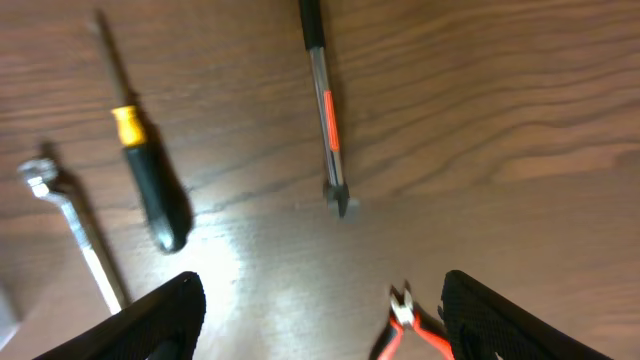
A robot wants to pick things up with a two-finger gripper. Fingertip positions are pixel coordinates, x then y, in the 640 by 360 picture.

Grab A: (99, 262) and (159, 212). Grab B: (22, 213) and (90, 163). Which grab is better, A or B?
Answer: B

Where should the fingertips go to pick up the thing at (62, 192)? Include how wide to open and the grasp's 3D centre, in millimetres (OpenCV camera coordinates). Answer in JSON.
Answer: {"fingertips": [[34, 204], [86, 182]], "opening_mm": 39, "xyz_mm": [-170, 10, 212]}

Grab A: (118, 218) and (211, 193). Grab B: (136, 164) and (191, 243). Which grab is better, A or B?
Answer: A

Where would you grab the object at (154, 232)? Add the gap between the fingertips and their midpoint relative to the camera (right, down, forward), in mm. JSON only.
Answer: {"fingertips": [[126, 187], [183, 172]], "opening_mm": 39, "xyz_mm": [-108, 1, 215]}

